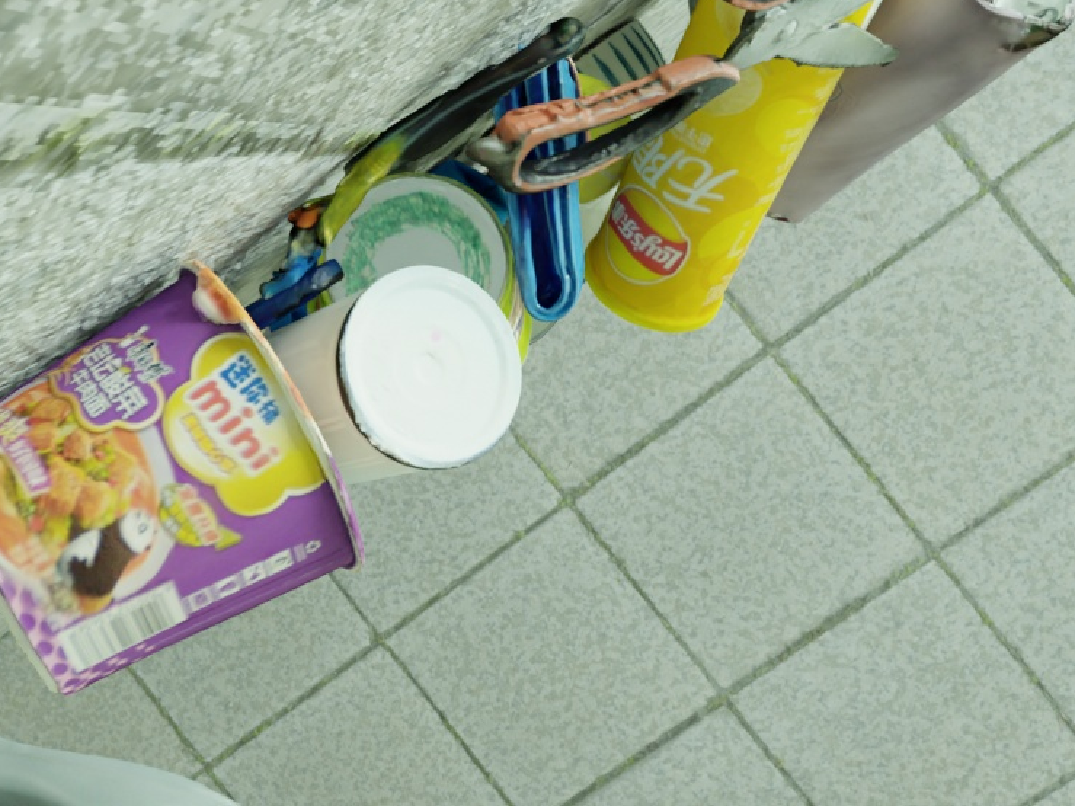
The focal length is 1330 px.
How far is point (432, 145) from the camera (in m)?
0.450
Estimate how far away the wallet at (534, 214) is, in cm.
55.3
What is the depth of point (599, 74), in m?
0.708
